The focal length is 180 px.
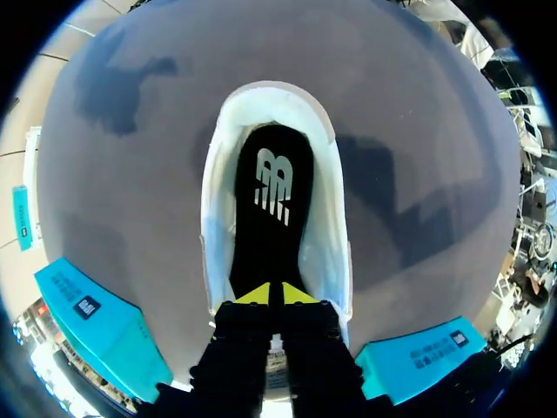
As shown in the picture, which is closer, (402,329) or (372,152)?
(372,152)

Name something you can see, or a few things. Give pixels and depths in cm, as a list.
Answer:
- black insole (271, 200): 14.2 cm

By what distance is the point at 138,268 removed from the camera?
0.691 ft

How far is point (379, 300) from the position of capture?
215mm

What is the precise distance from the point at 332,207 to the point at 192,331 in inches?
11.48

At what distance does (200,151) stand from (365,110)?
0.608 ft

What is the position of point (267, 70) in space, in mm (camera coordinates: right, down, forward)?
(-10, -156, 156)

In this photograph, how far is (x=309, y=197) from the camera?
0.138 meters

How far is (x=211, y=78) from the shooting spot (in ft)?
0.517

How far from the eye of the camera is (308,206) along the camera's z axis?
0.462 ft

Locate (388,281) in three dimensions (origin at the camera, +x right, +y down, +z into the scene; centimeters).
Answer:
(15.3, 9.4, 20.7)

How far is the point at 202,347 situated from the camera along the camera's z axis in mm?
243

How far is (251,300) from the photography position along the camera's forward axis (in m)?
0.086

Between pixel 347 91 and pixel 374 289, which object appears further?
pixel 374 289

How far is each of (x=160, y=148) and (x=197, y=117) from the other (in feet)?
0.192

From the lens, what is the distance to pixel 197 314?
0.734ft

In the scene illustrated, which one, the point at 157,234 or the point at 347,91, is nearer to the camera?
the point at 347,91

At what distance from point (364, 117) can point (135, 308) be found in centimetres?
45.1
